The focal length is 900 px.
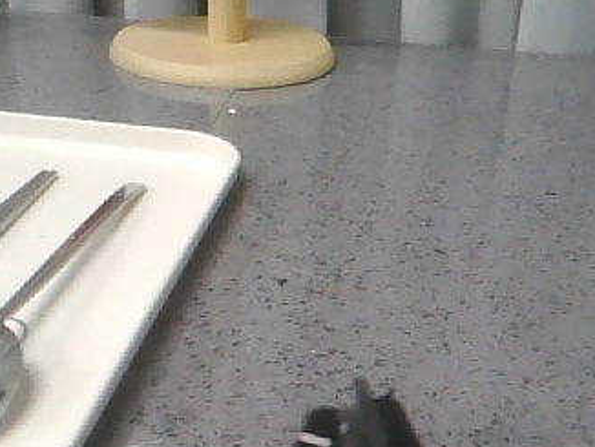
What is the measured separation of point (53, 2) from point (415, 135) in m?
0.362

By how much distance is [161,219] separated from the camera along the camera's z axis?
377 millimetres

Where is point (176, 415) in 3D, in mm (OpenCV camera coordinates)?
(-35, 55, 261)

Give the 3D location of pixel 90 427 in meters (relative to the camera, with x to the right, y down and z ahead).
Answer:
(-0.054, 0.054, 0.241)

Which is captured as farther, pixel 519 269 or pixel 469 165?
pixel 469 165

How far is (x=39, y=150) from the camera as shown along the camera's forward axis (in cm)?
44.1

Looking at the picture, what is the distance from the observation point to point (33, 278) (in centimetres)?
31.3

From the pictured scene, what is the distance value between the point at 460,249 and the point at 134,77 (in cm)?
28.5

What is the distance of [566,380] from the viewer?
283 millimetres

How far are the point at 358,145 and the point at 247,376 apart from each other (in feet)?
0.724

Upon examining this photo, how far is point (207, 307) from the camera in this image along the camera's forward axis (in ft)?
1.039

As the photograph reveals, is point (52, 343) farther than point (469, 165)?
No

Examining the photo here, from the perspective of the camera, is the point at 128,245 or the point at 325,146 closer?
the point at 128,245

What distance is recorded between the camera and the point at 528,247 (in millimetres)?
370

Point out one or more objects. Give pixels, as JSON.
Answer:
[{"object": "tray", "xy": [112, 360]}]

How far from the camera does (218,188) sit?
40.5 cm

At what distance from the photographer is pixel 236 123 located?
0.498 m

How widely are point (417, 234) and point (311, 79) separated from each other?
235 mm
